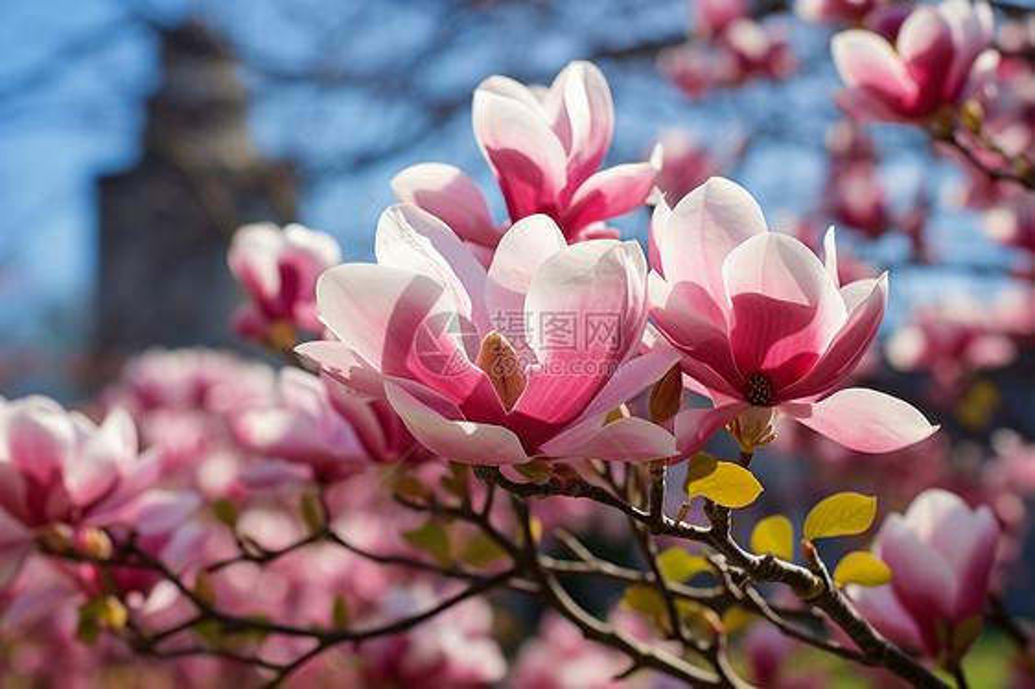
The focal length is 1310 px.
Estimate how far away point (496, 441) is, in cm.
48.2
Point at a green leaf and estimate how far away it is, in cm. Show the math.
Location: (721, 481)
Opposite edges: (687, 470), (759, 492)
Size in pixels = √((759 - 687)² + (492 - 470)²) = 75 px
Real size ≈ 3.1 cm
Distance = focal length · real size / size in pixels = 1310 · 3.1 / 75 = 54.1 cm
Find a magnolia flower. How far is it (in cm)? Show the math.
Location: (494, 341)
Opposite edges: (317, 297), (656, 378)
Size in pixels = √((656 - 317)² + (378 - 297)²) = 349 px
Real size ≈ 13.4 cm
Distance = focal length · real size / size in pixels = 1310 · 13.4 / 349 = 50.3 cm
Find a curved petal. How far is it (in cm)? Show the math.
Location: (582, 325)
Opposite edges: (546, 419), (614, 242)
Size in pixels = √((614 - 546)² + (419 - 242)²) = 190 px
Real size ≈ 7.2 cm
Distance = focal length · real size / size in pixels = 1310 · 7.2 / 190 = 49.6 cm
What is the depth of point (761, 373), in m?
0.541
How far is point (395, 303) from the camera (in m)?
0.494
